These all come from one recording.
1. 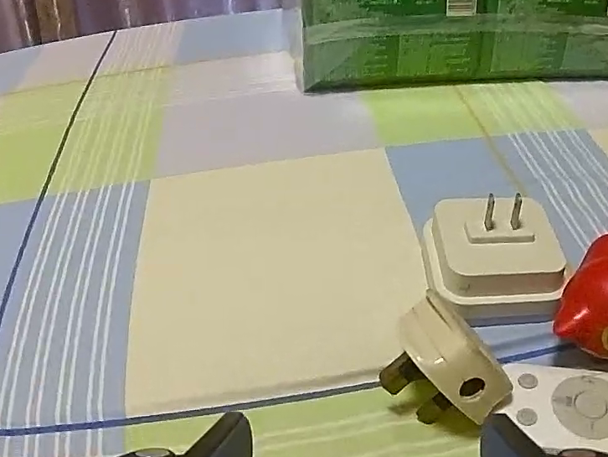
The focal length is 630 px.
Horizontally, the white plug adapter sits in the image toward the right.
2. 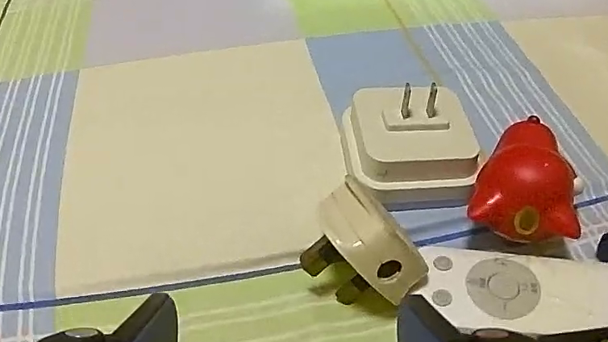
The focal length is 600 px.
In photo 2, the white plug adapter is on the right.
